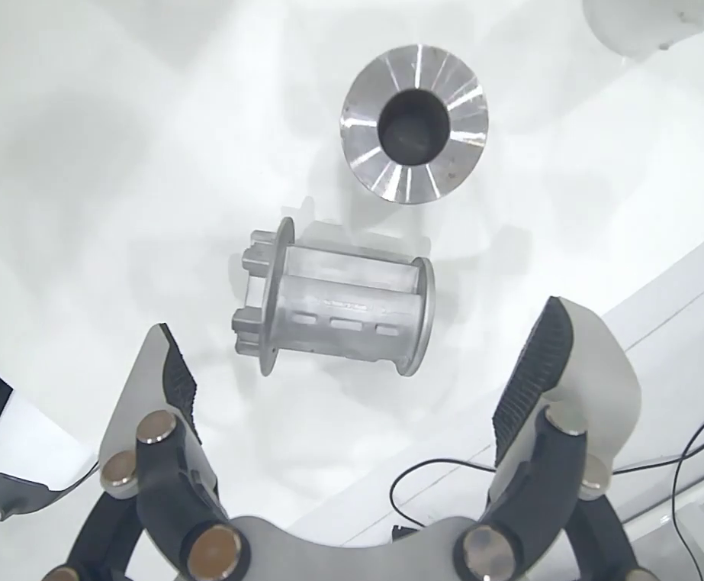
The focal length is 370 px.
nearest pick (point (342, 369), point (416, 248)): point (416, 248)
nearest pick (point (142, 269), point (133, 80)): point (133, 80)
nearest pick (point (538, 120), point (98, 417)): point (538, 120)
camera-to-point (493, 208) distance (centimetres): 14.4
distance between point (98, 417) and point (142, 269) (centimetres): 10.1
